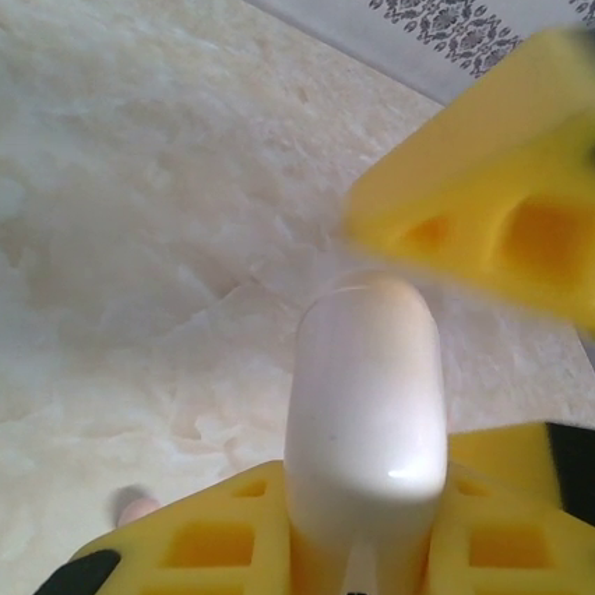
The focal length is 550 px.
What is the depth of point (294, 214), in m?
0.36
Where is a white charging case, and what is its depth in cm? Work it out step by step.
Pixel: (363, 401)
Endpoints: (285, 446), (447, 446)
Size in pixels = 447 - 285 = 162 px
Physical size: about 2.0 cm
Depth = focal length * physical size / size in pixels = 550 * 2.0 / 162 = 6.8 cm
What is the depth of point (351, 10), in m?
0.53
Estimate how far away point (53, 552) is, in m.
0.18
